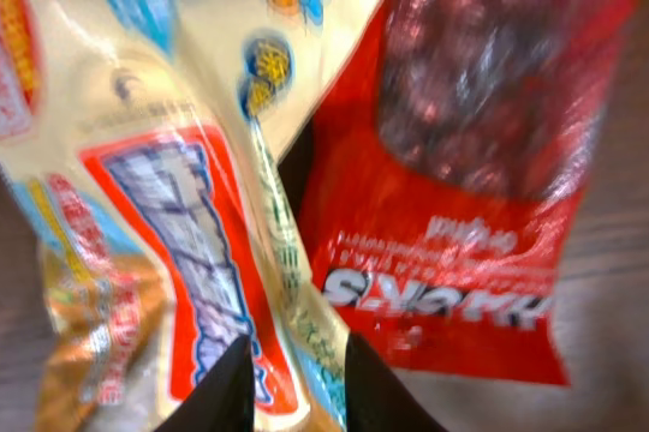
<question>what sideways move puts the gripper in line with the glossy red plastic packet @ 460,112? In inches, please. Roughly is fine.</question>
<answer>Roughly 2in to the right for the glossy red plastic packet @ 460,112.</answer>
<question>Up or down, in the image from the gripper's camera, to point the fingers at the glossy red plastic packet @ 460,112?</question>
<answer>Up.</answer>
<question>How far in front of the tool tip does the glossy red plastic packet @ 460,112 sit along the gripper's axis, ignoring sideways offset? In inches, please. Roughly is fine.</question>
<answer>About 2in, forward only.</answer>
